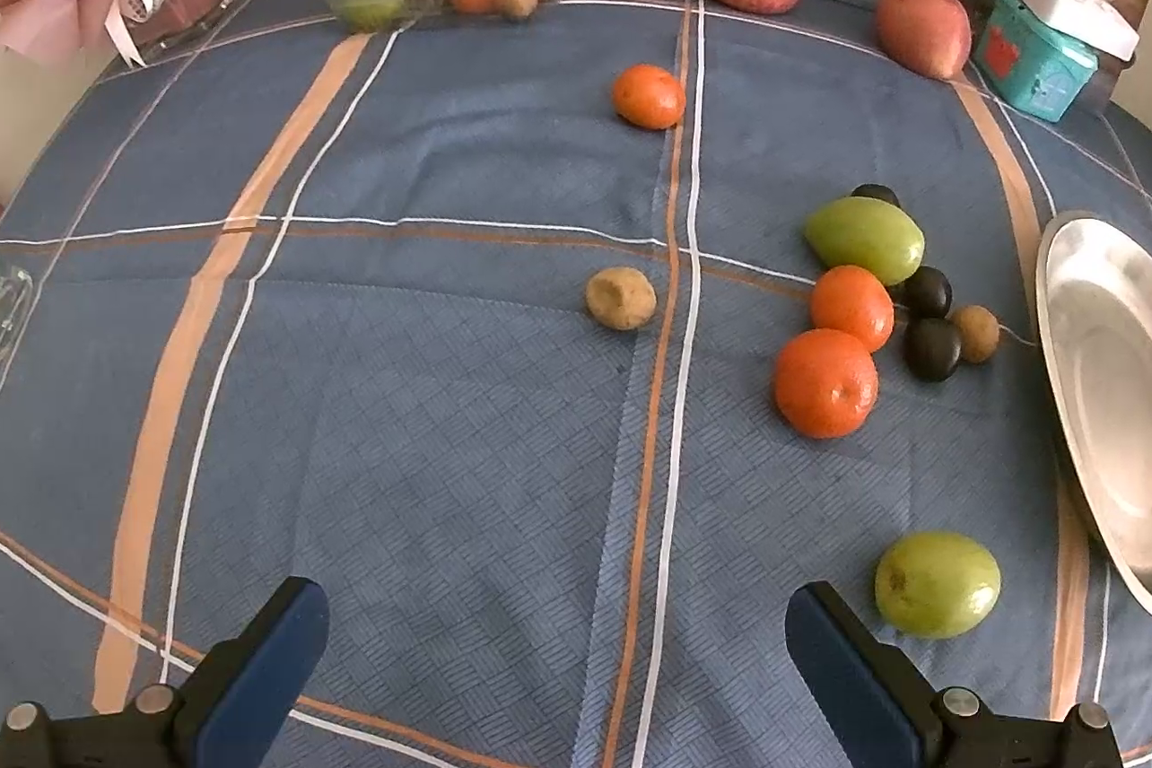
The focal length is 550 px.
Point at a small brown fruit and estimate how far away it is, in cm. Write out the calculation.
Position in the image: (620, 296)
Endpoints: (585, 298), (656, 298)
Span in pixels = 656 - 585 = 71 px
Real span ≈ 2.7 cm
Depth = focal length · real span / span in pixels = 550 · 2.7 / 71 = 20.9 cm
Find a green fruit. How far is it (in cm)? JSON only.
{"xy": [938, 583], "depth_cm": 14.5}
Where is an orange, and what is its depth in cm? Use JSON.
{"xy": [824, 377], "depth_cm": 17.4}
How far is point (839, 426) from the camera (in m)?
0.178
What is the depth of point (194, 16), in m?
0.358
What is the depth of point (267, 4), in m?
0.369
